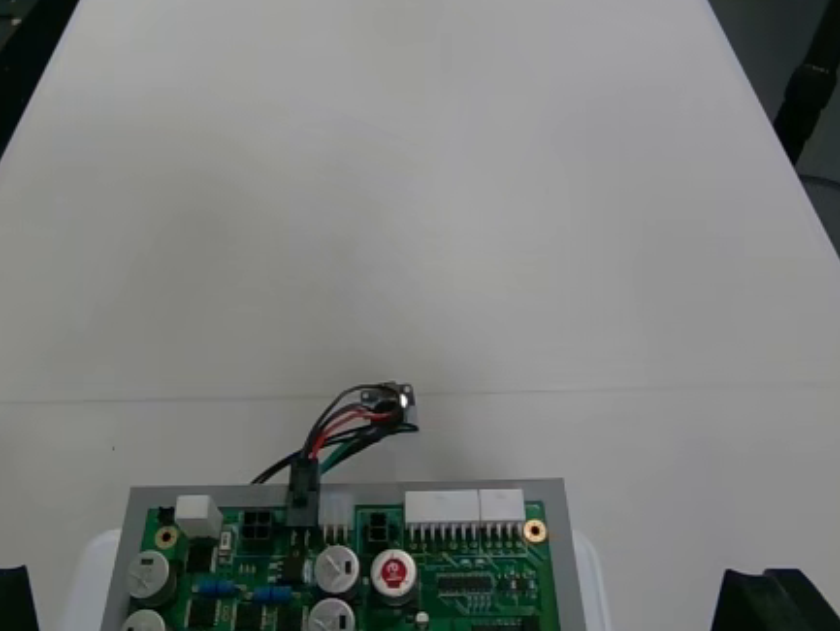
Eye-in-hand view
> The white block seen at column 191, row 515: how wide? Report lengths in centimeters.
2.0cm
